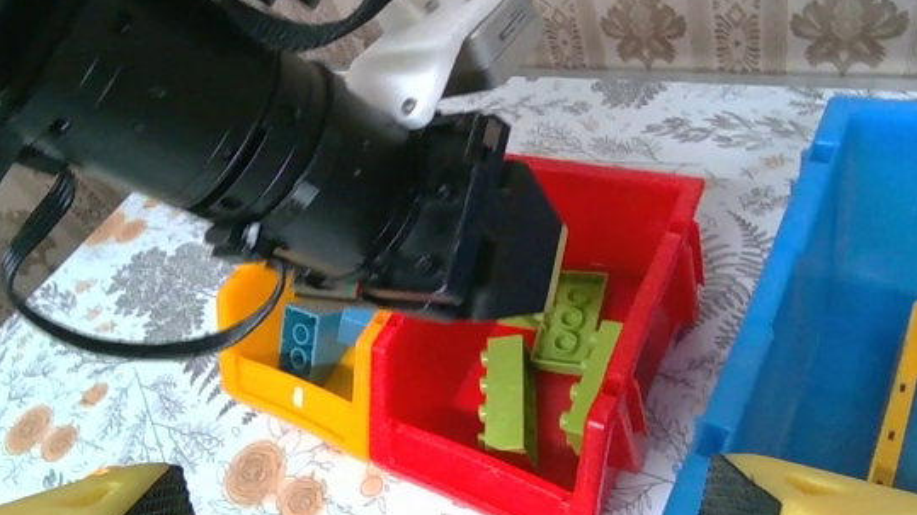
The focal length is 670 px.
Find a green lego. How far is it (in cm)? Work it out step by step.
Pixel: (567, 425)
Edges: (567, 441), (608, 322)
Size in the image = √((608 - 567)² + (441 - 322)²) = 126 px
Actual size ≈ 6.4 cm
Distance = focal length × actual size / size in the image = 670 × 6.4 / 126 = 34.0 cm
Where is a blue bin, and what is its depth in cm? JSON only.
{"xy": [878, 237], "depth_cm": 30.8}
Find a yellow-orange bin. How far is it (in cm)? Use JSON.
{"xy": [334, 408], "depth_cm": 35.2}
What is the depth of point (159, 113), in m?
0.15
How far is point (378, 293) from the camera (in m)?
0.21
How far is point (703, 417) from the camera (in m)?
0.21
